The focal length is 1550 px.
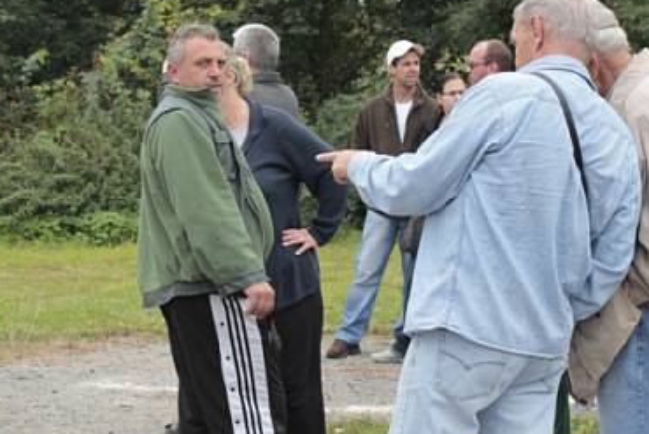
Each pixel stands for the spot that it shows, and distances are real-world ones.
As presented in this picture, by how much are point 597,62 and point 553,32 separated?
0.48 m

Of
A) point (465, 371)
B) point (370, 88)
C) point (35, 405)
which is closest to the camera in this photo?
point (465, 371)

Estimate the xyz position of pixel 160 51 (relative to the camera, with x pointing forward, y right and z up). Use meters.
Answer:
(19.77, -2.09, 2.10)

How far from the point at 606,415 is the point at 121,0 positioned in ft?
65.1

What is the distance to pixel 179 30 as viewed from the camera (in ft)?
18.6

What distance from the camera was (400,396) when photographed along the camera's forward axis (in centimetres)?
409

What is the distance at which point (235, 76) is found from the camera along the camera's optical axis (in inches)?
242

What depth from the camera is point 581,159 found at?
13.7 ft

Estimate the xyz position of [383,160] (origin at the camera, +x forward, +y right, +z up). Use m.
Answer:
(4.21, 0.16, 0.15)

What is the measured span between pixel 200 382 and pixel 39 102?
1552 centimetres

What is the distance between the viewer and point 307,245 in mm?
6126

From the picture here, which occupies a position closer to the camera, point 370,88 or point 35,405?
point 35,405

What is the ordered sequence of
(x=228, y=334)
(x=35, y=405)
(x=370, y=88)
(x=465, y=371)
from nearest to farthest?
(x=465, y=371), (x=228, y=334), (x=35, y=405), (x=370, y=88)

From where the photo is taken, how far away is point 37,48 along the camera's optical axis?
2273 cm

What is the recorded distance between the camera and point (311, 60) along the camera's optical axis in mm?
21929

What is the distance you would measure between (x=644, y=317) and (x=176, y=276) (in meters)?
1.76

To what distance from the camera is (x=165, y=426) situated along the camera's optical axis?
784 cm

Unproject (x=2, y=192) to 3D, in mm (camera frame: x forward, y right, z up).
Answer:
(17968, -3745, 287)

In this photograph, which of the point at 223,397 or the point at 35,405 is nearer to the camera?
the point at 223,397

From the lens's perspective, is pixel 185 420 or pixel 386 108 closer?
pixel 185 420

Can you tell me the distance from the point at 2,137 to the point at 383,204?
635 inches

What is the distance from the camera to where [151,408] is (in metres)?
8.34

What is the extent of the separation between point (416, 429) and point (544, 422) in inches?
14.5
